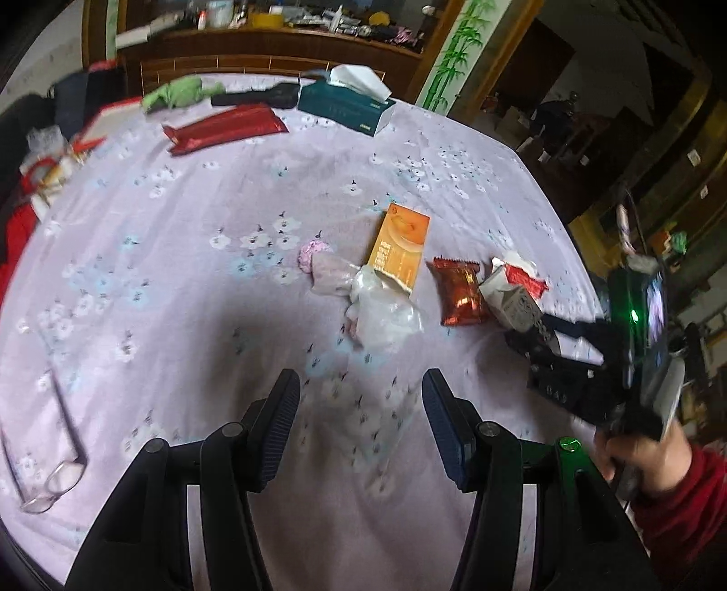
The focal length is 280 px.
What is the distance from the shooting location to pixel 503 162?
52.7 cm

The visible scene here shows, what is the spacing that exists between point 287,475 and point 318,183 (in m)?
0.295

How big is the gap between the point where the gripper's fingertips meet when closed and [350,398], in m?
0.081

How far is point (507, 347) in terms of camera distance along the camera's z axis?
10.62 inches

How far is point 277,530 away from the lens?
13.8cm

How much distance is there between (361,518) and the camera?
0.517ft

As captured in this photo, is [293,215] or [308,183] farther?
[308,183]

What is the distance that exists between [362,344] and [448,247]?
173 millimetres

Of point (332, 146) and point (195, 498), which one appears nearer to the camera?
point (195, 498)

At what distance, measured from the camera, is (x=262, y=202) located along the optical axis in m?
0.268

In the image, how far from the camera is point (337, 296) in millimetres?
241

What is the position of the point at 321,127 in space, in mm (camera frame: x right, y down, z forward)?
(-64, -276, 375)

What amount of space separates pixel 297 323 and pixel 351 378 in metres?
0.061

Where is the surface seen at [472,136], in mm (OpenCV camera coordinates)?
(265, -399, 549)

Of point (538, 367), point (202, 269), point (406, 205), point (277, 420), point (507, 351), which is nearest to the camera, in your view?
point (277, 420)

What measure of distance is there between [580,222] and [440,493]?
233.8 cm

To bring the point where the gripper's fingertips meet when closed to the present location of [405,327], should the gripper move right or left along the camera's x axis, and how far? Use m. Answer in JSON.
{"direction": "right", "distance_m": 0.032}

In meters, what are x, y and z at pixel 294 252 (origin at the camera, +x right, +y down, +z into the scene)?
(-0.062, -0.046, 0.250)

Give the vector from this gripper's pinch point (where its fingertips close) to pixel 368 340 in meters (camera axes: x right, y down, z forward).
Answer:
(0.005, -0.007, 0.077)

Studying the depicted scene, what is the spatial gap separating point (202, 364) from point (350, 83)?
457mm

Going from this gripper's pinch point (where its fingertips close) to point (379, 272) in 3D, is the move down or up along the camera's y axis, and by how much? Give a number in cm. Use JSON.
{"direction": "up", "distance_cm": 6.0}

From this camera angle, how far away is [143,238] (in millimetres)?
208

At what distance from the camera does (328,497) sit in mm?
161

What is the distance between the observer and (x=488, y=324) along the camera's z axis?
0.276m

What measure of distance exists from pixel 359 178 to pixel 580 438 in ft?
1.430

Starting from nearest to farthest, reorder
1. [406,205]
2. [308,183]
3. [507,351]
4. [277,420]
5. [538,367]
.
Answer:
[277,420], [538,367], [507,351], [308,183], [406,205]
